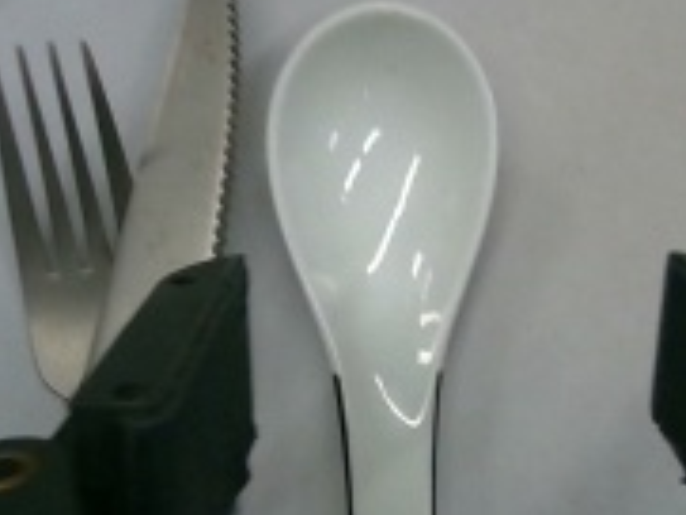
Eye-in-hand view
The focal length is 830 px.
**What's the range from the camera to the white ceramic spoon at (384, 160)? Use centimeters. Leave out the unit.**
16.5

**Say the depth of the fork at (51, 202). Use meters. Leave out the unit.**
0.158

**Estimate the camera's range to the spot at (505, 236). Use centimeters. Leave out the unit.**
16.3

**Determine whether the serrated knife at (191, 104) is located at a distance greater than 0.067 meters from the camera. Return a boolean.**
true

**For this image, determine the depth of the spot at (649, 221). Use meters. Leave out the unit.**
0.165

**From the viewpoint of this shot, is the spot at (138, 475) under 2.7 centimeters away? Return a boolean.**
false

